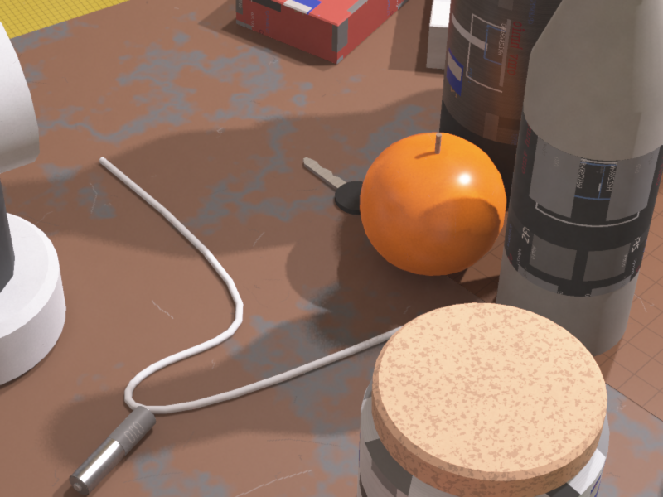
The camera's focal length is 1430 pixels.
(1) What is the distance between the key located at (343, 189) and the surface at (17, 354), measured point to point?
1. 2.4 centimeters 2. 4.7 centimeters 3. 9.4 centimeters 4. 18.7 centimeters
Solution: 4.
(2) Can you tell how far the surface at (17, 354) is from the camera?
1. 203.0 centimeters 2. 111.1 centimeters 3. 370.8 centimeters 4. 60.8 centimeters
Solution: 4.
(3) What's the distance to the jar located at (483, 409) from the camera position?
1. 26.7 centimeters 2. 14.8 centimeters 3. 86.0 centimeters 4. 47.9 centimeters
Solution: 4.
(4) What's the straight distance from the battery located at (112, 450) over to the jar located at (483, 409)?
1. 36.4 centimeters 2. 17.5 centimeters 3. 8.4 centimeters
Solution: 2.
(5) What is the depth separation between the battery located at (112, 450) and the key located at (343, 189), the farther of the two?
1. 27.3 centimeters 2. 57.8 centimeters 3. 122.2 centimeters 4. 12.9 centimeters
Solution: 4.
